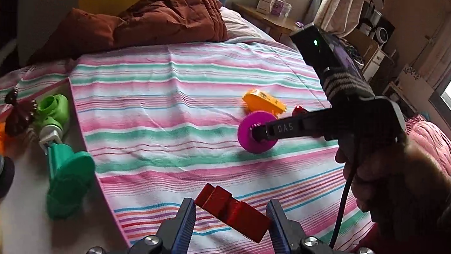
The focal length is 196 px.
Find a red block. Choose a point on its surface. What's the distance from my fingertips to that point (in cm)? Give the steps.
Where the fingertips would meet: pixel (229, 202), depth ≈ 13.1 cm
Red block: pixel (235, 212), depth ≈ 10.1 cm
Forward = object depth - fingertip depth = 10.1 - 13.1 = -3.0 cm
Right of the fingertips ≈ 0.3 cm
Down from the fingertips ≈ -0.2 cm
Straight-line distance = sqrt(forward^2 + right^2 + down^2) = sqrt((-3.0)^2 + 0.3^2 + (-0.2)^2) = 3.0 cm
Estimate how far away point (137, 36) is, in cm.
33.7
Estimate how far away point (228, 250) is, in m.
0.16
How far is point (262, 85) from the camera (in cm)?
38.2
